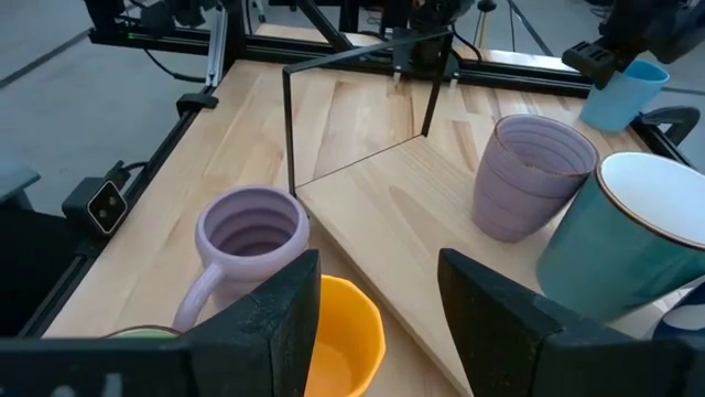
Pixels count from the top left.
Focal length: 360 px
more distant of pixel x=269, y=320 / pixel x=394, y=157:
pixel x=394, y=157
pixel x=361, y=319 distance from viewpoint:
253 millimeters
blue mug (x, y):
x=624, y=94
